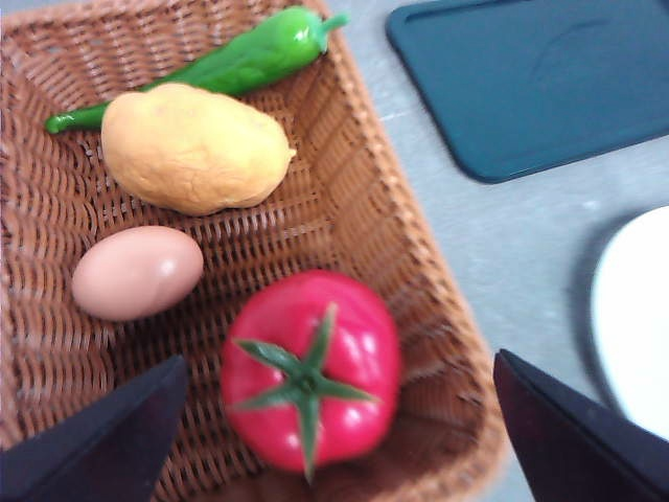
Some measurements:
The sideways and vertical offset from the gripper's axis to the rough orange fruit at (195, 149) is 2.8 inches to the left and 1.4 inches up.
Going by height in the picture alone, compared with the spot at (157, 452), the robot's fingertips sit higher.
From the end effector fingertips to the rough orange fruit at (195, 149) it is 6.0 inches.
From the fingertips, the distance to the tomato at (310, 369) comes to 2.4 inches.
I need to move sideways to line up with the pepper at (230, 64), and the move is 2.6 inches to the left.
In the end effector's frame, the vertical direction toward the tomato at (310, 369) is down.
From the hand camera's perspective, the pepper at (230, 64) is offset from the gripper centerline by 3.0 inches up.
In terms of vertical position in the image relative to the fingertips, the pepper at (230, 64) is further up.
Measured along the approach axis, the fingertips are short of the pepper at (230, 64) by 7.5 inches.
